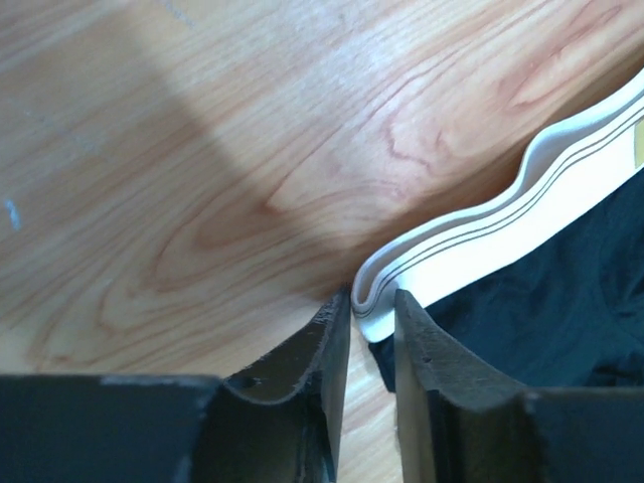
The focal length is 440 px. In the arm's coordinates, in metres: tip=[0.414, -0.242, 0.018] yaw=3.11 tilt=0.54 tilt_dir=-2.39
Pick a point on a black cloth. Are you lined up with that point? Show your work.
Black cloth: at (632, 287)
Spot straight below the gripper: (371, 296)
Gap right in the image ≈ 0.139 m
Gap up in the image ≈ -0.031 m (measured parallel to the ground, though from here the point appears above the landing spot)
Image right, in the arm's axes = (cos(yaw), sin(yaw)) = (cos(3.11), sin(3.11)) = (-1.000, 0.032)
Image up, in the arm's axes = (-sin(yaw), cos(yaw)) = (-0.032, -1.000)
Move = gap right · image right + gap up · image up = 0.139 · (-1.000, 0.032) + (-0.031) · (-0.032, -1.000) = (-0.138, 0.035) m
Goal = tip + move = (0.414, -0.242) + (-0.138, 0.035) = (0.276, -0.207) m
Distance to move = √((-0.138)² + 0.035²) = 0.142 m
Lined up (within 0.02 m)? 0.142 ≥ 0.02, so no
